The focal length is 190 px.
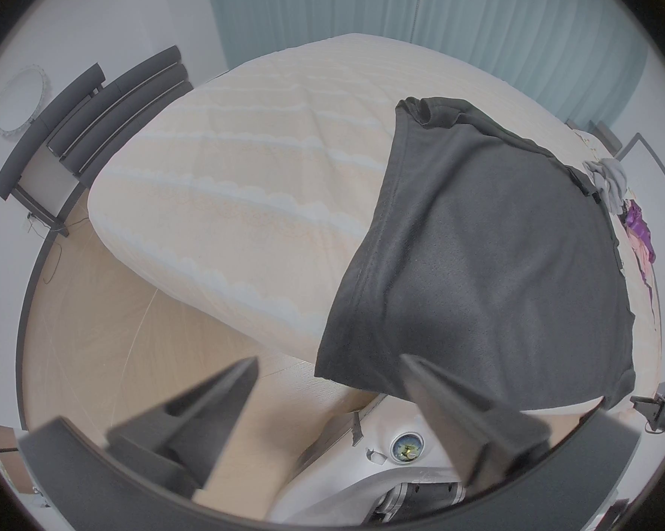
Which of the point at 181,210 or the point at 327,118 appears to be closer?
the point at 181,210

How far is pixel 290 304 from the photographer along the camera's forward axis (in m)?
0.125

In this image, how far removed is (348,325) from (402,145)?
0.186 metres

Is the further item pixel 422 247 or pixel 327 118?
pixel 327 118

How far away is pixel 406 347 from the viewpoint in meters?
0.116

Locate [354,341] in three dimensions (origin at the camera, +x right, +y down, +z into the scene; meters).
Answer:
(0.013, 0.047, 0.114)

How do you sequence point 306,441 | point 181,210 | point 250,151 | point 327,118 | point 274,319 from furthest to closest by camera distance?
point 306,441 > point 327,118 > point 250,151 > point 181,210 > point 274,319

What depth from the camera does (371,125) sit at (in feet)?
0.632

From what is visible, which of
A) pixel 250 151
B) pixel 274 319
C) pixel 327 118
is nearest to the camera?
pixel 274 319

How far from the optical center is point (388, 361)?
4.43 inches

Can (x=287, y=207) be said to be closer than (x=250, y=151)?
Yes

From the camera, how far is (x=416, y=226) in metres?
0.140

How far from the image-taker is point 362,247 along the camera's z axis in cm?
13.7

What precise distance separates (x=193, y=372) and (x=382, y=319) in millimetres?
601

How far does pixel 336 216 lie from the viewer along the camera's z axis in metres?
0.145

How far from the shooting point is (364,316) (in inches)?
4.68

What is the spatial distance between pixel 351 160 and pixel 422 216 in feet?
0.281

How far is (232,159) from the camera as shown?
0.167 meters

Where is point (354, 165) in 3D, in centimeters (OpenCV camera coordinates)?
(2.0, -9.3, 16.7)

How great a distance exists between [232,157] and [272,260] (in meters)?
0.128

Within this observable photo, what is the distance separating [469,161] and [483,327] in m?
0.181

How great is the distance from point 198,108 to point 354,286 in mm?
365

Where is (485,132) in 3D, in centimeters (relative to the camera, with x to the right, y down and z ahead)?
(22.8, -19.7, 20.4)
